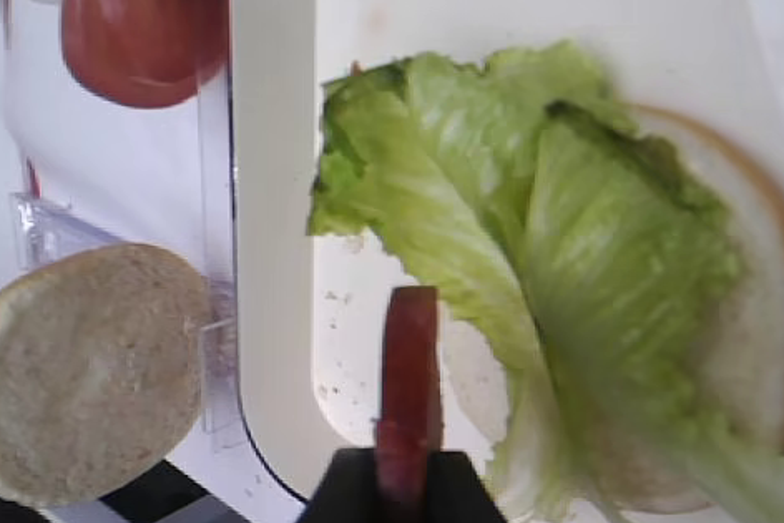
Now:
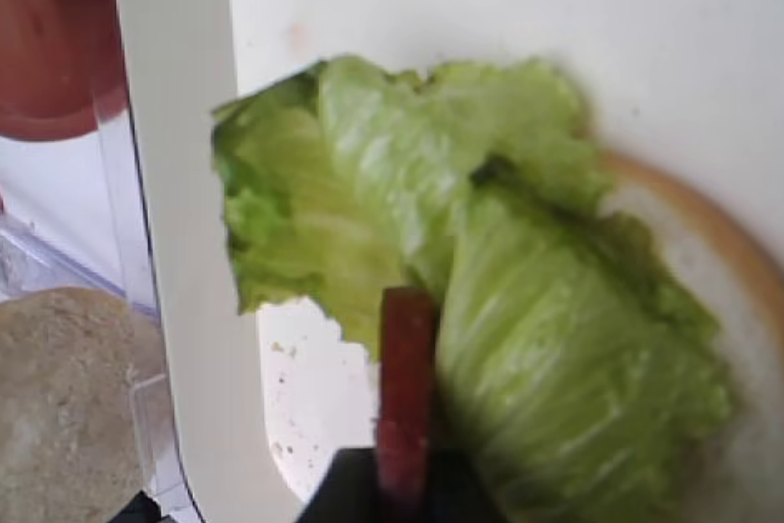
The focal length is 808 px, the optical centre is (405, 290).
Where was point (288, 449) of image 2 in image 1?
[333, 389]
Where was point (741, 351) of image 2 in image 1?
[750, 228]
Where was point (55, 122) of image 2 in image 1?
[165, 86]
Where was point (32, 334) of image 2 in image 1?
[112, 280]
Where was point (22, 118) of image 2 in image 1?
[140, 80]
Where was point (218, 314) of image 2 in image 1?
[282, 263]
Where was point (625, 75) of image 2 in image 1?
[659, 39]
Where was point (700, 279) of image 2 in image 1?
[720, 179]
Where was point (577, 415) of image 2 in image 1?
[632, 275]
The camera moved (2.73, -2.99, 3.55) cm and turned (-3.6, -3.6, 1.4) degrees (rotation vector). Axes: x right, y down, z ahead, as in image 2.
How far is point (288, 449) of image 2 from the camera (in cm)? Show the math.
In image 1: (333, 389)
Lens distortion: small
With the camera's turn undone = (333, 389) rotated by (3.6, 3.6, -1.4) degrees = (386, 339)
Parallax in y = 339 - 449 = -110 px
Pixels from centre = 339 - 290 = 49 px
Depth = (focal length · move down - pixels from centre · move ahead) / parallax = (808 · (-2.99) - 49 · 3.55) / (-110) = (-2415.92 - 173.95) / (-110) = -2589.87 / (-110) = 23.5 cm
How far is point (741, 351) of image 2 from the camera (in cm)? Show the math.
In image 1: (750, 228)
Lens distortion: small
With the camera's turn undone = (750, 228) rotated by (3.6, 3.6, -1.4) degrees = (812, 165)
Parallax in y = 165 - 351 = -186 px
Pixels from centre = 165 - 290 = -125 px
Depth = (focal length · move down - pixels from centre · move ahead) / parallax = (808 · (-2.99) - (-125) · 3.55) / (-186) = (-2415.92 - (-443.75)) / (-186) = -1972.17 / (-186) = 10.6 cm
